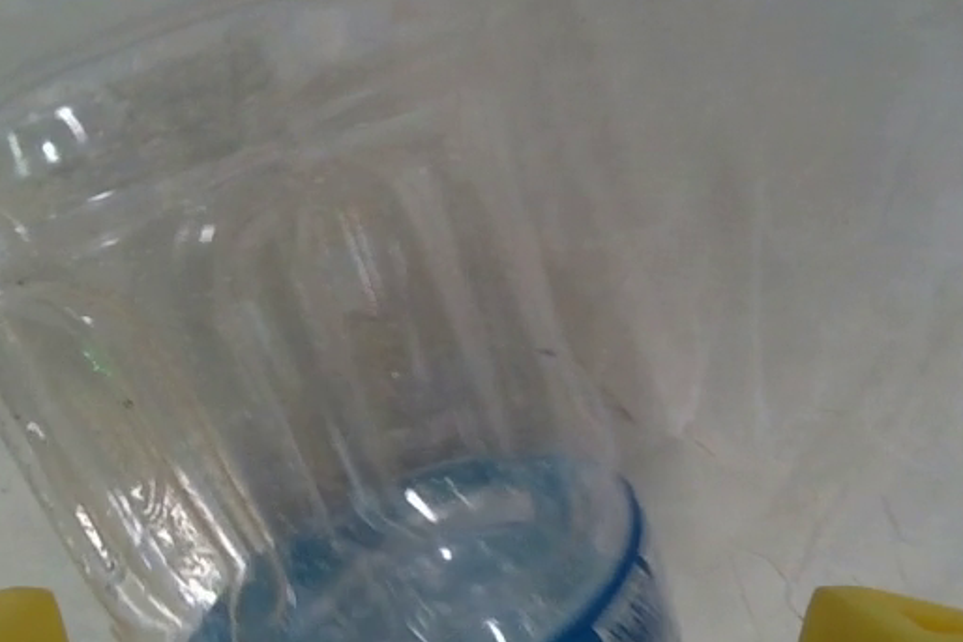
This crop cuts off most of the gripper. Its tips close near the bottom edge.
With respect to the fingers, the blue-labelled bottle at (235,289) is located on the left.
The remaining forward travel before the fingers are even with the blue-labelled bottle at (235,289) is 42 mm.
